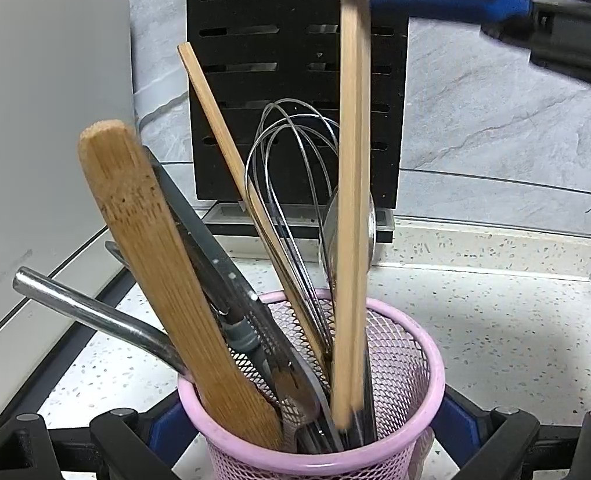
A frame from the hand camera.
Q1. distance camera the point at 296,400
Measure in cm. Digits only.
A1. 12.0

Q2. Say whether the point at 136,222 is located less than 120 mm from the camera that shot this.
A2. yep

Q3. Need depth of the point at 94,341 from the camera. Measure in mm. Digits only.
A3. 295

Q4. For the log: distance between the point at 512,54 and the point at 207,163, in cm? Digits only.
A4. 27.1

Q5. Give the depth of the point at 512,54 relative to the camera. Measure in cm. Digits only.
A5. 30.9

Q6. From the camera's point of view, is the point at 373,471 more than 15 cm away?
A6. nope

